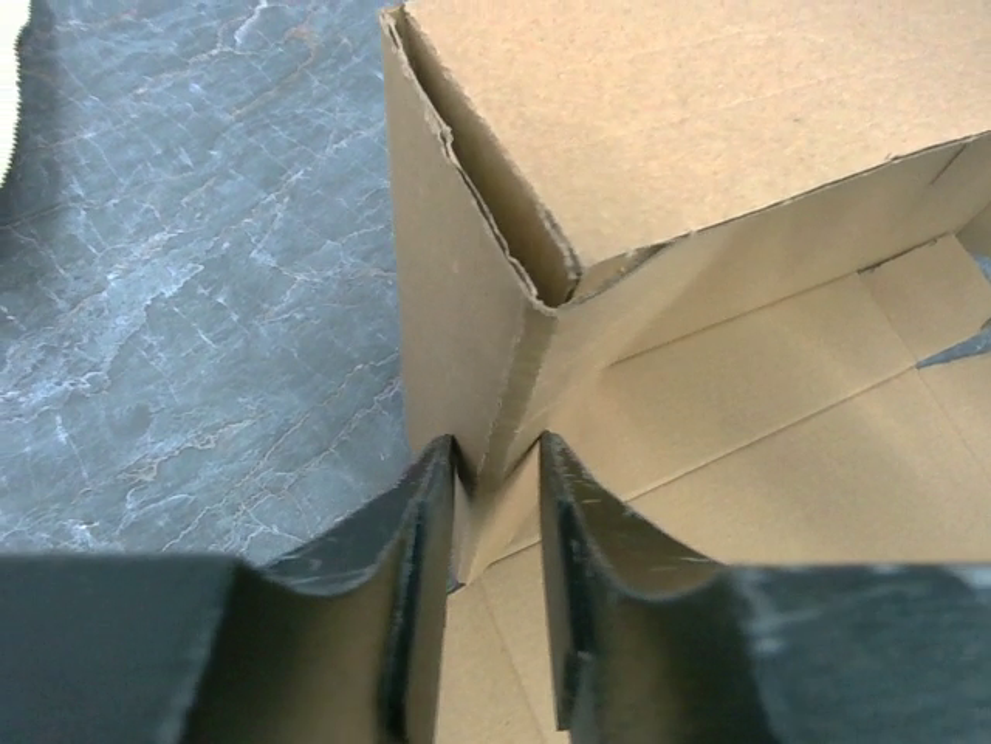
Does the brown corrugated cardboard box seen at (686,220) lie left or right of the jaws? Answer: Right
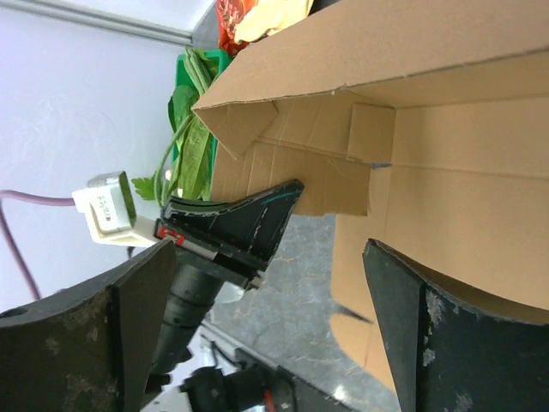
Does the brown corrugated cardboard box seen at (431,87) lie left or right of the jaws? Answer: Right
